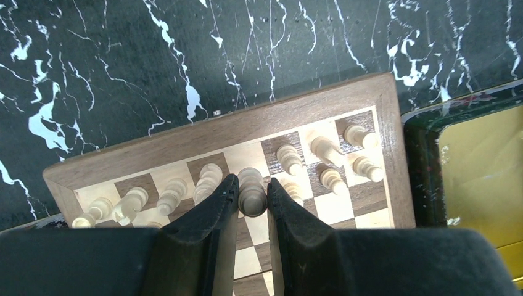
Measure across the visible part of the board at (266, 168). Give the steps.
Physical size: about 28.8 cm
Edge pixels: (55, 198), (403, 149)
Apparent size = sqrt((403 - 55)^2 + (198 - 149)^2) = 351 px
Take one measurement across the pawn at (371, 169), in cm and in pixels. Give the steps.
Physical size: about 2.7 cm
Edge pixels: (354, 161), (384, 176)
Apparent size = sqrt((384 - 354)^2 + (176 - 161)^2) = 34 px
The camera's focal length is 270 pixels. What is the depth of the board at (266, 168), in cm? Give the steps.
Distance from the camera = focal length * physical size / apparent size = 270 * 28.8 / 351 = 22.2 cm
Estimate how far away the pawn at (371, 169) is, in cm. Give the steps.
Distance from the camera = focal length * physical size / apparent size = 270 * 2.7 / 34 = 21.4 cm
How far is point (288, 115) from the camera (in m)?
0.21
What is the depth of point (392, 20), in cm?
21.7
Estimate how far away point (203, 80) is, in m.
0.22
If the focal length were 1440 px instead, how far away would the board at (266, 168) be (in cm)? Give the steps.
Distance from the camera = focal length * physical size / apparent size = 1440 * 28.8 / 351 = 118.2 cm
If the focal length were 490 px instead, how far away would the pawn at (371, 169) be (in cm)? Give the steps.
Distance from the camera = focal length * physical size / apparent size = 490 * 2.7 / 34 = 38.9 cm
